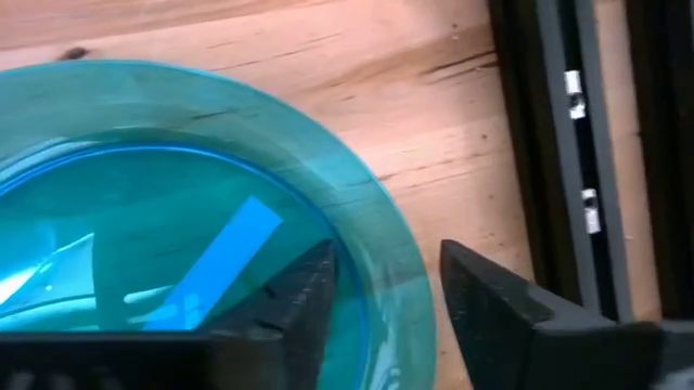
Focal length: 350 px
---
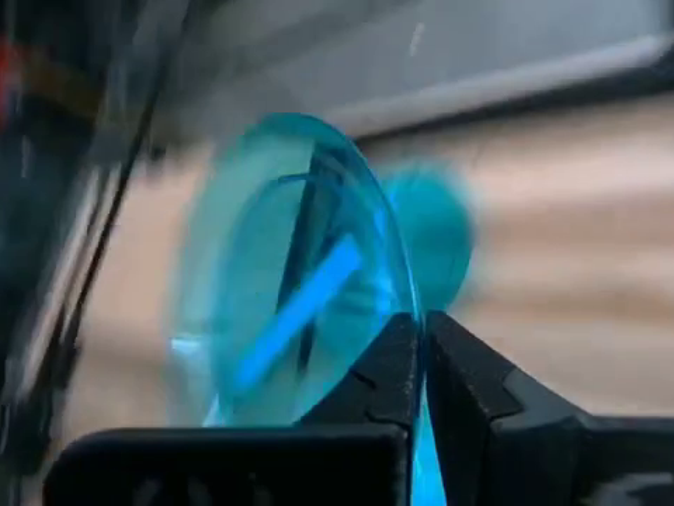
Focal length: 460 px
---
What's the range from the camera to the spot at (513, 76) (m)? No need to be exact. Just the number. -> 0.32
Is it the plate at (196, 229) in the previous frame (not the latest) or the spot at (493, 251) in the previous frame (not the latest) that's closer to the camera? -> plate at (196, 229) in the previous frame (not the latest)
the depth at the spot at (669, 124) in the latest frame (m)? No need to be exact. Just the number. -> 0.25
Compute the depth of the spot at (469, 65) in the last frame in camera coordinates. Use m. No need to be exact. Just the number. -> 1.49
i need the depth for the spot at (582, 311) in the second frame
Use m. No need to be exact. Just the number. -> 0.25
